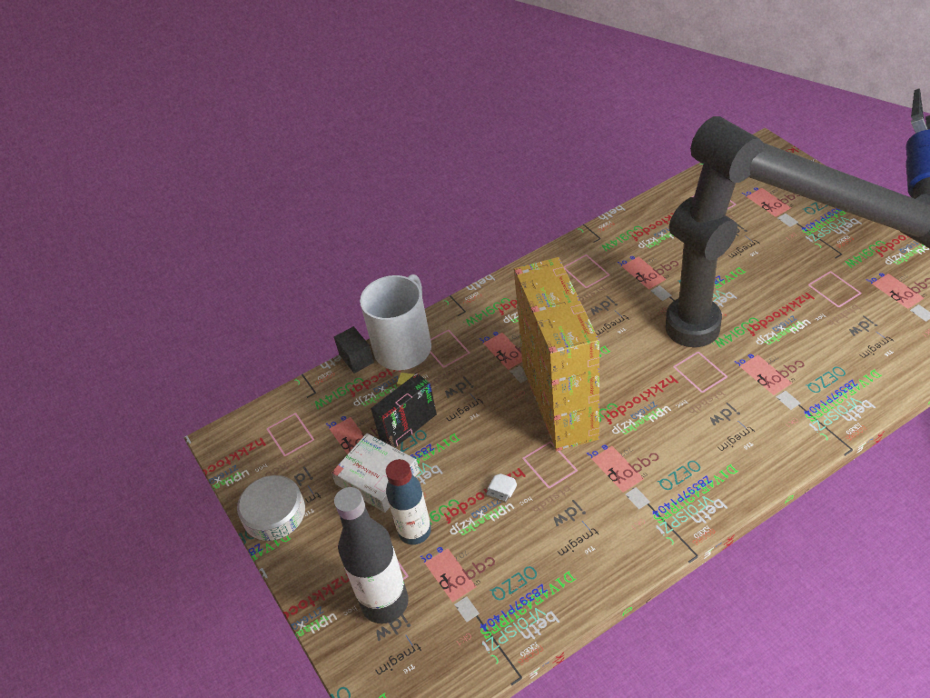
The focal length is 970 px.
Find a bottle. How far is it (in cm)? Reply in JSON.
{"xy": [370, 560], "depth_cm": 107.4}
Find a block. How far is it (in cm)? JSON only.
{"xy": [353, 349], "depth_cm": 143.1}
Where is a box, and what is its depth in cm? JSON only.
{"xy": [558, 353], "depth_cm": 117.4}
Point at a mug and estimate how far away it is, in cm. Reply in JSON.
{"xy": [400, 333], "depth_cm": 139.0}
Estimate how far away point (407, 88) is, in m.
3.395
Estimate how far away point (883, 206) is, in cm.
127.6
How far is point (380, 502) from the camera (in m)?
1.268
